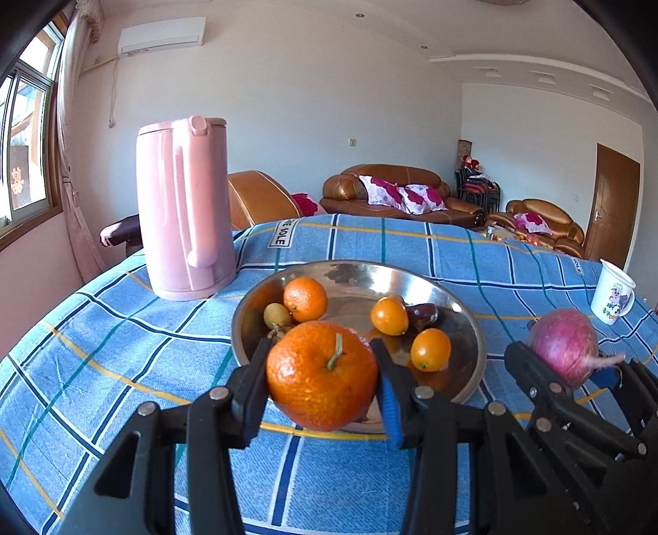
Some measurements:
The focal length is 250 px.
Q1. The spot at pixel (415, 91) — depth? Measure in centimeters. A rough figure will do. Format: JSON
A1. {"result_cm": 267}

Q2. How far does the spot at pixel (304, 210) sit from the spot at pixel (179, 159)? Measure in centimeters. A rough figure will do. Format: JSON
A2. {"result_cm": 175}

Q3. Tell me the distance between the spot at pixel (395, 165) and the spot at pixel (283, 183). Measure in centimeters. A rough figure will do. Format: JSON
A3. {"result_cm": 161}

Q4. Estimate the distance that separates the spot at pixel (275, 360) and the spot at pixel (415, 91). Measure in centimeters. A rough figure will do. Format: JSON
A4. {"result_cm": 401}

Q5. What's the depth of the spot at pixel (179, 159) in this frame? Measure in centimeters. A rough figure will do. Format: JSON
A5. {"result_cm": 21}

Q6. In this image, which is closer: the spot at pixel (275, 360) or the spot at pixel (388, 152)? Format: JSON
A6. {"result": "spot at pixel (275, 360)"}

